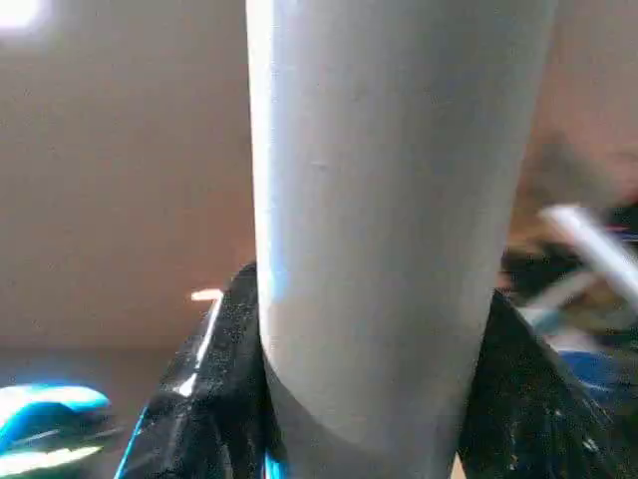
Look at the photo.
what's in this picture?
A close-up of a smooth, pale grey or white cylinder, with a blurry room and some clutter behind it.
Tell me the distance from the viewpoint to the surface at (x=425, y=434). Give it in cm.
It's 6.7 cm away.
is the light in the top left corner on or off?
The light is on.
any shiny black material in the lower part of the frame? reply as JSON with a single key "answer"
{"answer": "yes"}
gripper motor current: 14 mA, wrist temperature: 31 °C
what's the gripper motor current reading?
The gripper motor current is 14 mA.
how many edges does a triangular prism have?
A triangular prism has nine edges.
